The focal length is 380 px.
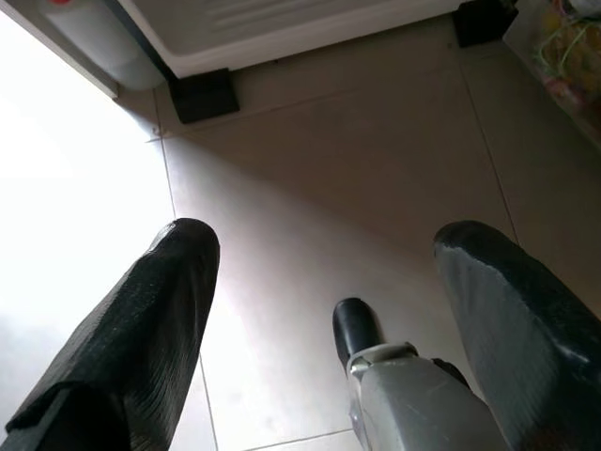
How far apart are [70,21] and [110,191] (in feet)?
0.952

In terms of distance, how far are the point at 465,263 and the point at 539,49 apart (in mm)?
668

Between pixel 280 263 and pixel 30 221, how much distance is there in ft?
1.604

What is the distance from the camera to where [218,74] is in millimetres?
702

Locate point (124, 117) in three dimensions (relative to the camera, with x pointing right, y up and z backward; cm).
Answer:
(-34.6, 21.5, -74.8)

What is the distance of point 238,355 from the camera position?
65.8cm

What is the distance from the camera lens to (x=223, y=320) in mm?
670

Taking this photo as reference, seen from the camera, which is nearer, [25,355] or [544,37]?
[544,37]

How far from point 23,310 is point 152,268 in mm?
810

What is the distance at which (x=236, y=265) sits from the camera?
0.684 meters

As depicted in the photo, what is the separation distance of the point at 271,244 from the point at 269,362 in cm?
20.0

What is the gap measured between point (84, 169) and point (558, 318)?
32.84 inches

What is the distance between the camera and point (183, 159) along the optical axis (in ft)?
2.365

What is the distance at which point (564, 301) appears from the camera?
0.207ft

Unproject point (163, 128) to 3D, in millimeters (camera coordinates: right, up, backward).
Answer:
(-263, 191, -733)

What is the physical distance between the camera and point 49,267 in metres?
0.714

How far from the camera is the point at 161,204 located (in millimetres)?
713

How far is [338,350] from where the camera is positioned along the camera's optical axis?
62.9 centimetres

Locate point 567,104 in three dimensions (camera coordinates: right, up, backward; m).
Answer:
(0.415, 0.194, -0.596)

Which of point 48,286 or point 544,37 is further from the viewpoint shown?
point 48,286
